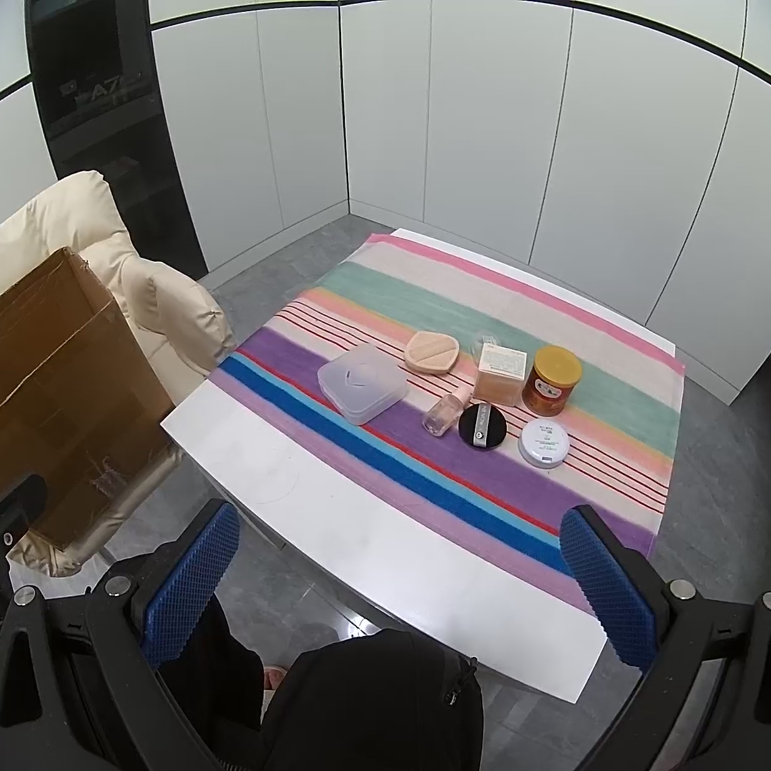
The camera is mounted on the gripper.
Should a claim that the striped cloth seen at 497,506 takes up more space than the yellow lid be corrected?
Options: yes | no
no

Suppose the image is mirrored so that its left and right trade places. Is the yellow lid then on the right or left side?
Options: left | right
left

